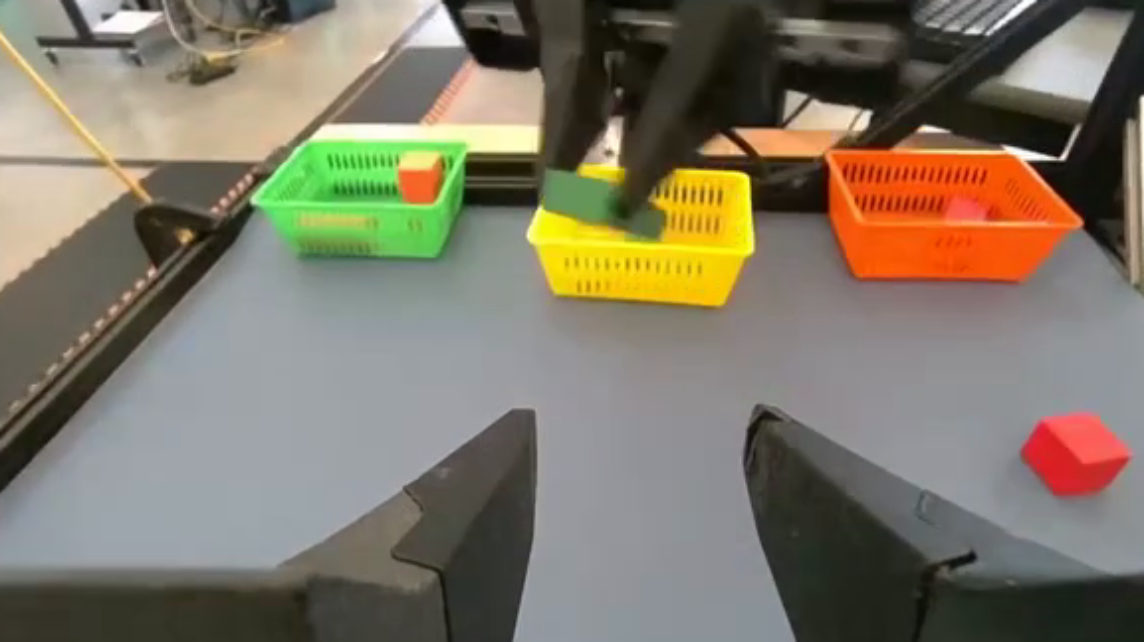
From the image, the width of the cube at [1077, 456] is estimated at 44 millimeters.
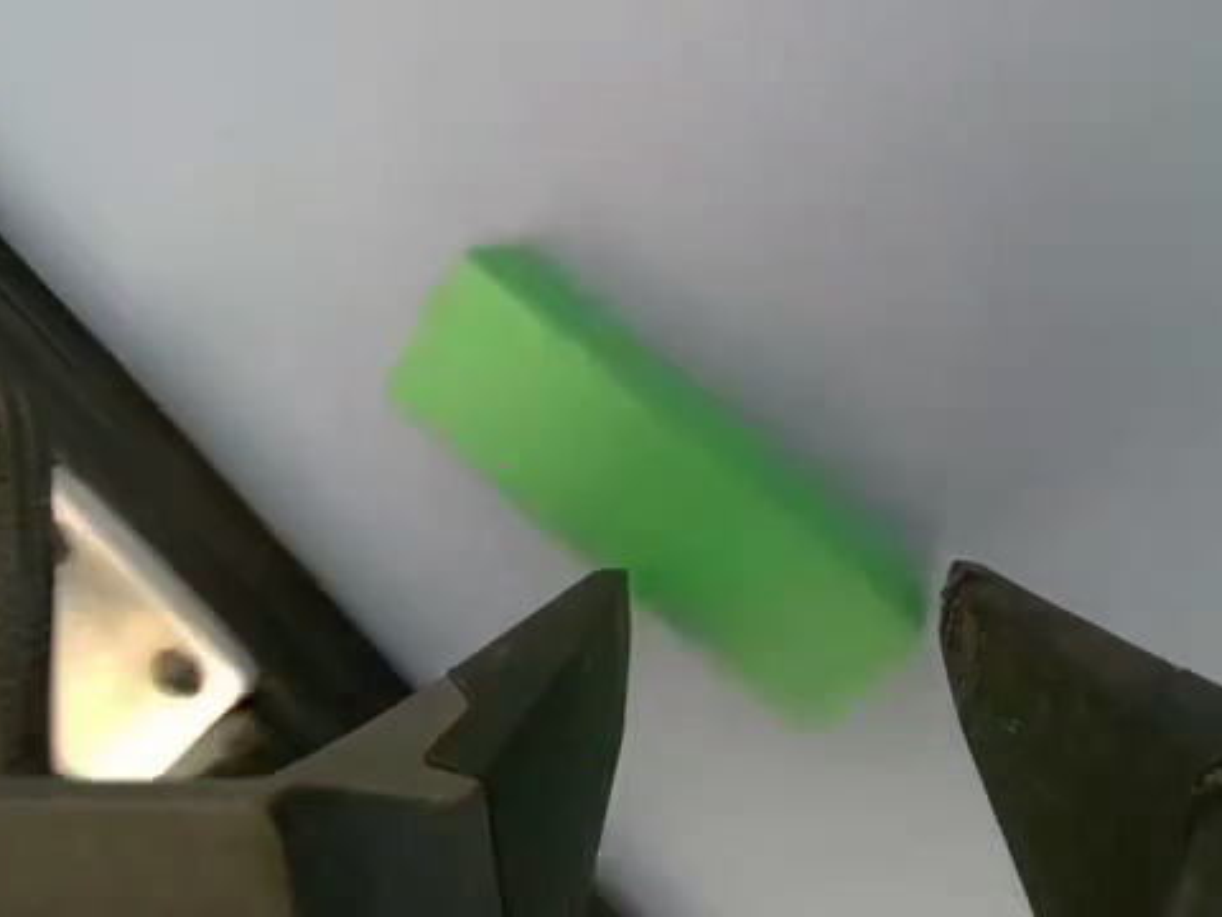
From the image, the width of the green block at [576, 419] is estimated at 26 millimeters.
